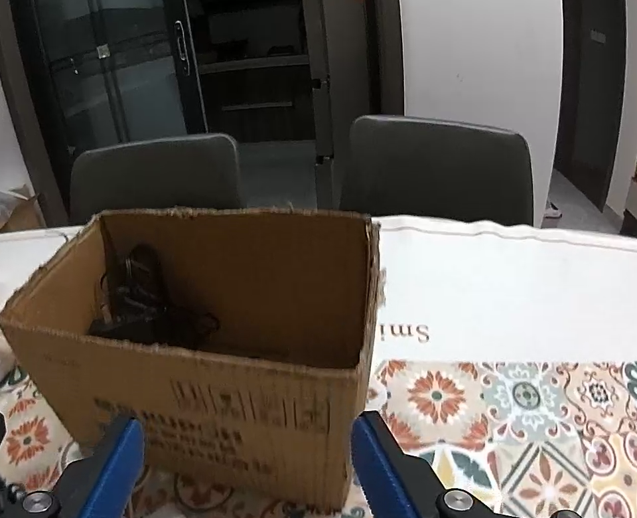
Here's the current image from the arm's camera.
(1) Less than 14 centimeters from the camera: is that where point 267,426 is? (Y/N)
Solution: N.
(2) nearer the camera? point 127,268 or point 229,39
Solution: Point 127,268.
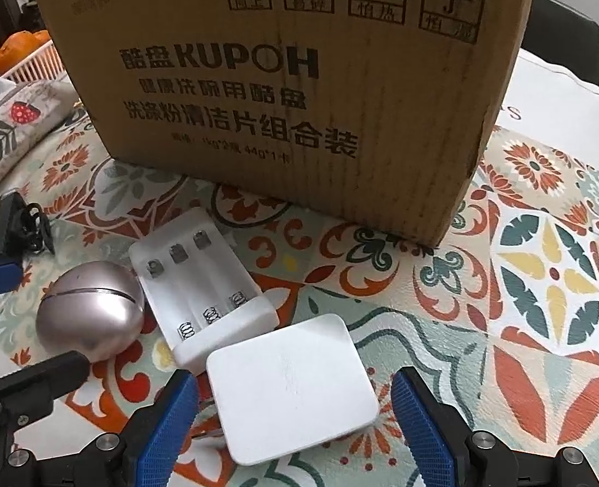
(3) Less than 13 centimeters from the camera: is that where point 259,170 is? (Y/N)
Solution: N.
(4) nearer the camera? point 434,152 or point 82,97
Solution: Point 434,152.
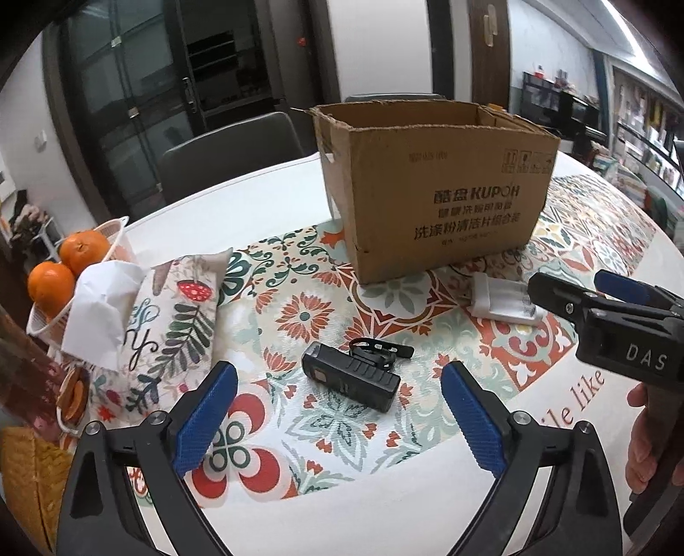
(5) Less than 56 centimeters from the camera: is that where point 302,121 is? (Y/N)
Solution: N.
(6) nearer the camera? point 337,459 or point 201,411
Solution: Point 201,411.
